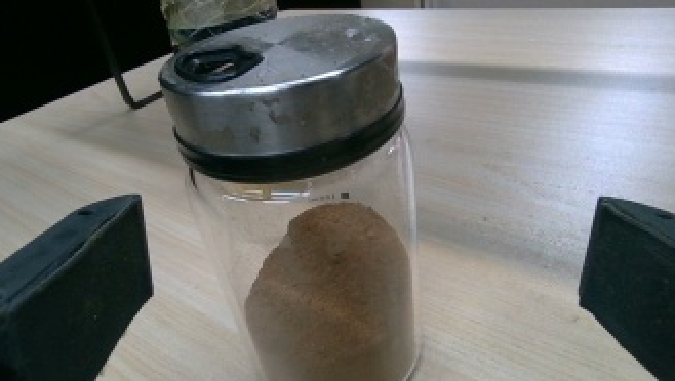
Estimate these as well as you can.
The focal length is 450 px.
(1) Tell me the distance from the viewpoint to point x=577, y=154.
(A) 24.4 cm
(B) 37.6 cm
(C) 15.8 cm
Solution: (A) 24.4 cm
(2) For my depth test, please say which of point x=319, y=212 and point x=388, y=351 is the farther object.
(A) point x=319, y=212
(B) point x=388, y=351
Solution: (B) point x=388, y=351
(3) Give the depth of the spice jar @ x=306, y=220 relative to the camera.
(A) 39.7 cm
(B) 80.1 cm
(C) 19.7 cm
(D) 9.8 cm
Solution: (D) 9.8 cm
